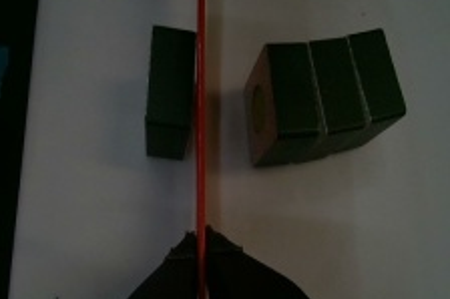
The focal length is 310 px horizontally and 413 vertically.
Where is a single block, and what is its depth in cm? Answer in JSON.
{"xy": [169, 91], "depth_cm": 12.0}
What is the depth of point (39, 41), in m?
0.159
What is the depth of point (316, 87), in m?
0.129
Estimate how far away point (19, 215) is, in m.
0.143
